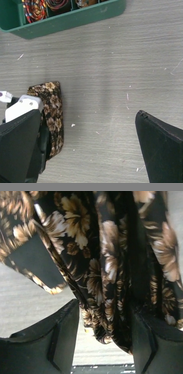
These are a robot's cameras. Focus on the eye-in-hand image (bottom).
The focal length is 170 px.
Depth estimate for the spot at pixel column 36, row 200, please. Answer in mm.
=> approx. 83 millimetres
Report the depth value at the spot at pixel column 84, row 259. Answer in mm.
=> approx. 104 millimetres
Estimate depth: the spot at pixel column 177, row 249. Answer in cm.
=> approx. 7.3 centimetres
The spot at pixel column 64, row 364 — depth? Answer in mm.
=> approx. 97 millimetres
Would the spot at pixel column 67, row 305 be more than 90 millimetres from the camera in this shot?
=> yep
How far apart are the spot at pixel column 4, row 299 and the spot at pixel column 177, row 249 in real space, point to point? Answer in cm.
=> approx. 17.8 centimetres
